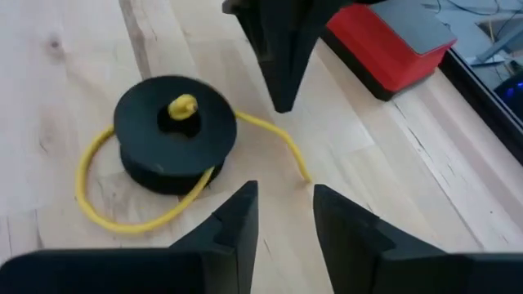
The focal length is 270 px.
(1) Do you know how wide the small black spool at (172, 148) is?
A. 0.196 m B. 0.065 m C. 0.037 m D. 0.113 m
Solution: B.
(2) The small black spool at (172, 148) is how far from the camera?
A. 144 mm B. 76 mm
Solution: A.
